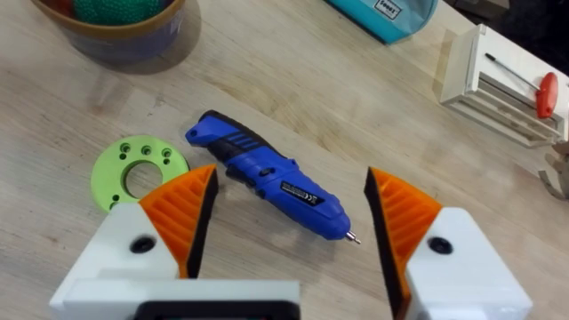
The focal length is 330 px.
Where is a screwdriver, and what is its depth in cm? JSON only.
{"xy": [271, 174], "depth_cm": 33.6}
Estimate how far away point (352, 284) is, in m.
0.390
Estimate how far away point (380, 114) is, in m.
0.442
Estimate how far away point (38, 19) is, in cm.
33.8
